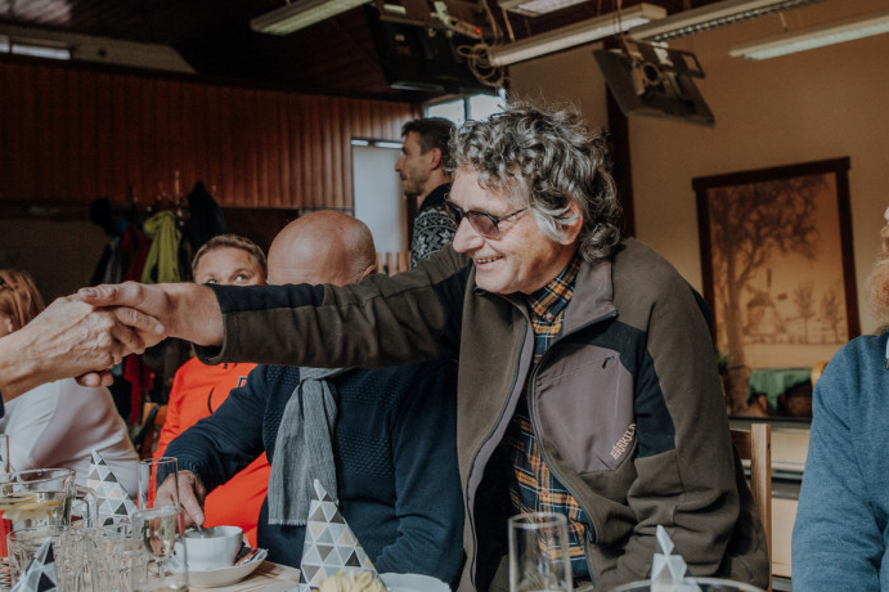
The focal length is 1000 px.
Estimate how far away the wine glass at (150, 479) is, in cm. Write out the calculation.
Edge pixels: (151, 457), (151, 507)
Physical size ≈ 8.8 cm
Apparent size = 507 − 457 = 50 px
Depth = focal length × physical size / apparent size = 1000 × 8.8 / 50 = 176.0 cm
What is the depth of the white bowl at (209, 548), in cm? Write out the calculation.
Edge pixels: (184, 541), (242, 541)
Physical size ≈ 10.7 cm
Apparent size = 242 − 184 = 58 px
Depth = focal length × physical size / apparent size = 1000 × 10.7 / 58 = 184.5 cm
